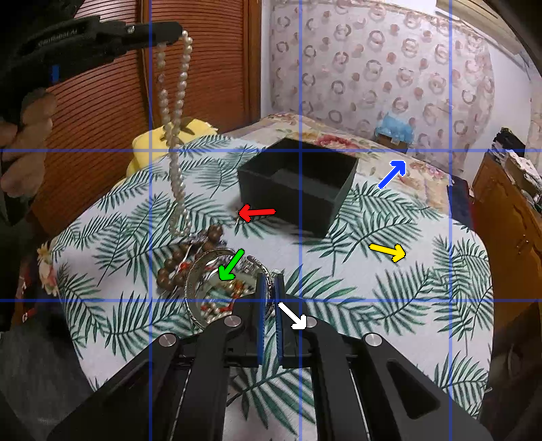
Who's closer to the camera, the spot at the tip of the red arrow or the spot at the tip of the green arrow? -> the spot at the tip of the green arrow
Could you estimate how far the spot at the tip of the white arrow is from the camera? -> approx. 7.6 cm
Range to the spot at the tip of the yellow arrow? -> approx. 22.6 cm
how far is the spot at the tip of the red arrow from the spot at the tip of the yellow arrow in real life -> approx. 21.4 cm
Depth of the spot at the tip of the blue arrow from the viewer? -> approx. 102.4 cm
